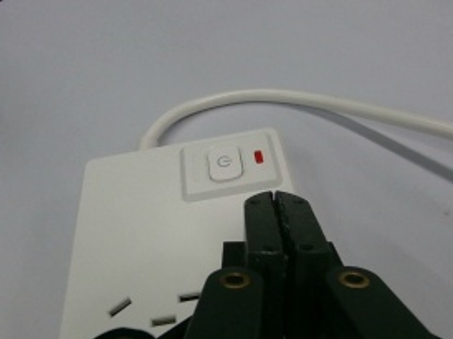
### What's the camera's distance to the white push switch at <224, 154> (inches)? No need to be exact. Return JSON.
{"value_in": 6}

